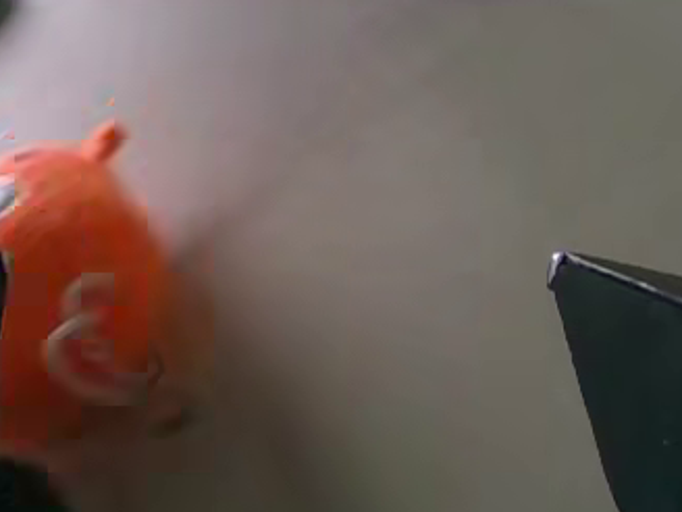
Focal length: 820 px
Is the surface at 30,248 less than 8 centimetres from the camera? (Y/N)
N
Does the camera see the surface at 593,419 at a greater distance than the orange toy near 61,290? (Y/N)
N
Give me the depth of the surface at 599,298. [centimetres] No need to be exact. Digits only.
10
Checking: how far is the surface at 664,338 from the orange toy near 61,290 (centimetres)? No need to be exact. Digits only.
12
